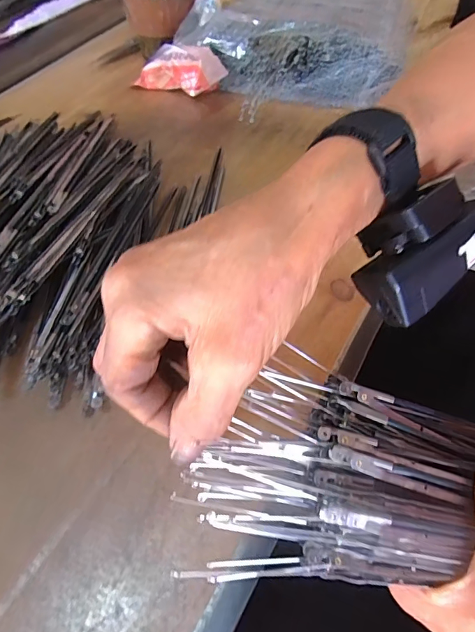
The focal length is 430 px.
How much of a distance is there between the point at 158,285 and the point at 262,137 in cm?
33.4

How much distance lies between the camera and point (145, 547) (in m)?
0.234

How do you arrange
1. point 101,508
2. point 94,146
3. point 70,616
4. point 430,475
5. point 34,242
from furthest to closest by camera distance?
point 94,146 → point 34,242 → point 101,508 → point 70,616 → point 430,475

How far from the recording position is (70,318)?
10.74 inches

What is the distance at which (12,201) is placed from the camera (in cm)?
29.9

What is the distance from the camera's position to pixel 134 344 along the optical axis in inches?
6.53

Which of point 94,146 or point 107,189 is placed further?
point 94,146

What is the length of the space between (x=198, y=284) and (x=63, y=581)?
18.0cm

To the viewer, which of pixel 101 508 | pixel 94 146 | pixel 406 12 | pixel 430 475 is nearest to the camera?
pixel 430 475

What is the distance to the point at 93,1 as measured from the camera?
596 mm

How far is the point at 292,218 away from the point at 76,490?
0.202m

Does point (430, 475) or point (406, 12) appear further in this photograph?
point (406, 12)

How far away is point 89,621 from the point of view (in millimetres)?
217

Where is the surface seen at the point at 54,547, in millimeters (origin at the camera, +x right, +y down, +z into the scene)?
(-98, 123, 235)

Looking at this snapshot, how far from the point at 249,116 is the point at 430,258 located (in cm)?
27.5

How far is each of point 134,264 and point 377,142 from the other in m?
0.105

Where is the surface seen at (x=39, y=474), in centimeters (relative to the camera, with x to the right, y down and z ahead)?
(-11.7, 9.3, 25.7)

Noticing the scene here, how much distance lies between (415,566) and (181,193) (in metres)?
0.315

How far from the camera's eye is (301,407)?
207mm

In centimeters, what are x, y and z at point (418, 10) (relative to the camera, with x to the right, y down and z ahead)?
(22.2, -37.8, 50.9)

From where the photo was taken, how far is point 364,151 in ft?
0.537

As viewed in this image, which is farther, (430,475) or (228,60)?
(228,60)

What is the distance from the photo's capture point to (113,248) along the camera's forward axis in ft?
1.027
